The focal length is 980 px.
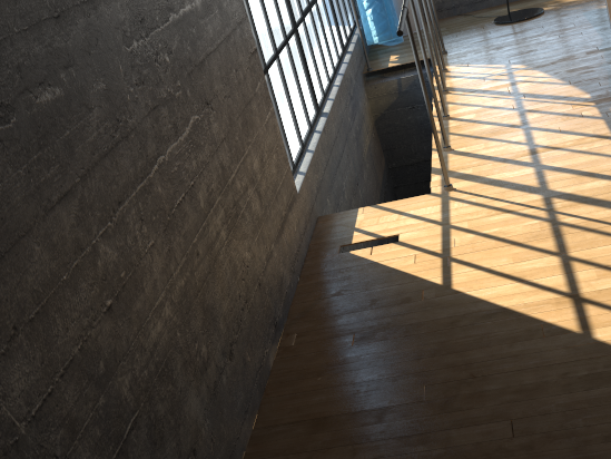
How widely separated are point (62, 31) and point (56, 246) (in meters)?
0.51

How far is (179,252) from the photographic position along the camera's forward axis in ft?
8.64

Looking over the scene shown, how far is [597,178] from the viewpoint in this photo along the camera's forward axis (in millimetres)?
3999

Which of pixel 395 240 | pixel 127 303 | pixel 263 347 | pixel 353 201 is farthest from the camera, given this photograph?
pixel 395 240

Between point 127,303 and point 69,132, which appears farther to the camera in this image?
point 127,303

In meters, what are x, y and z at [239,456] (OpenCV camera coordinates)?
(-0.18, 0.62, 2.81)

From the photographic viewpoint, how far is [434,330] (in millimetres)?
3210

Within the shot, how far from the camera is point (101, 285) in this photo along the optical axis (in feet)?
7.00

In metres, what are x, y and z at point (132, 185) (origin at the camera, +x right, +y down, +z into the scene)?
(-0.42, -0.11, 2.40)

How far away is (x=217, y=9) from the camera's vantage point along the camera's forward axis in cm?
346

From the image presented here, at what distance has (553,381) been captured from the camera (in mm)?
2767

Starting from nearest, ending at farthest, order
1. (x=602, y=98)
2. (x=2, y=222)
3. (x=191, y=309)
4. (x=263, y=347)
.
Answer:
(x=2, y=222)
(x=191, y=309)
(x=263, y=347)
(x=602, y=98)

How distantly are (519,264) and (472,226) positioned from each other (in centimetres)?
44

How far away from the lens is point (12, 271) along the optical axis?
1.78 meters

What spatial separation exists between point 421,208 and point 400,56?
3.16 m

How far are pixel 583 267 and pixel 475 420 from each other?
0.87 metres

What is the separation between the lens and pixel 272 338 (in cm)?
335

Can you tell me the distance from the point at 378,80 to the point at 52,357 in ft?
17.5

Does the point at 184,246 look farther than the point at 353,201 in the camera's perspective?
No

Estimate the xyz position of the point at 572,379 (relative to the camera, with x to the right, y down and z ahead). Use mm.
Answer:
(727, 402, 2752)

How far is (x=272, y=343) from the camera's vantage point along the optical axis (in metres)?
3.34

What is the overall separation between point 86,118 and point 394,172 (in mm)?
5234

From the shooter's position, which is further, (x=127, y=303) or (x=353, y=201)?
(x=353, y=201)
